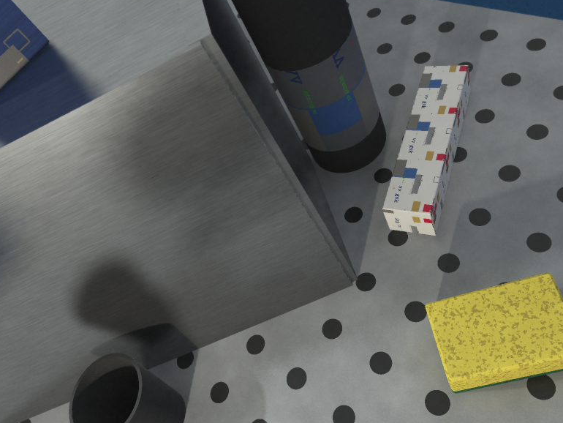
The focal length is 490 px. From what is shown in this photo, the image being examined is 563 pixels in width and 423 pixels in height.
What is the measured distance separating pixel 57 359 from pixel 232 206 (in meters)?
0.243

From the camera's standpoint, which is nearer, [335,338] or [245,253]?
[245,253]

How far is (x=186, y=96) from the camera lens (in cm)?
26.0

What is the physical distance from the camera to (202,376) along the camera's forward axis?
1.572 ft

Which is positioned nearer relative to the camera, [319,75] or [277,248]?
[277,248]

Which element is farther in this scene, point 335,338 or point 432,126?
point 432,126

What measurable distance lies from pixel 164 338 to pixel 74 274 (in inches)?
5.39

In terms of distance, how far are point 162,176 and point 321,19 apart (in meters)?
0.190

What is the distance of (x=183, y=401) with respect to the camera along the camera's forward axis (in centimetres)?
46.9

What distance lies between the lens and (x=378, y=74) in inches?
23.80

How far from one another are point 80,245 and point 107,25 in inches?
5.64

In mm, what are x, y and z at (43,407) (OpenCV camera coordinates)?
(-250, 206, 517)

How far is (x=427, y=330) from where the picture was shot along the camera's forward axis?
16.66 inches

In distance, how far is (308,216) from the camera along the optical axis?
368mm

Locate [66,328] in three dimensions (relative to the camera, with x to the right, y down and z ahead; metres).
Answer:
(-0.178, 0.097, 0.408)

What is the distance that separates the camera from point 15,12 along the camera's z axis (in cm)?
28.1

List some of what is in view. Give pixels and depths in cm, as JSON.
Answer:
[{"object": "cup", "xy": [118, 397], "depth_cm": 45.5}, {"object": "box", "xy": [428, 151], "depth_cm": 47.0}, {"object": "sponge", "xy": [504, 333], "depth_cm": 36.2}]

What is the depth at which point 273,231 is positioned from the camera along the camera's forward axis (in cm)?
37.2
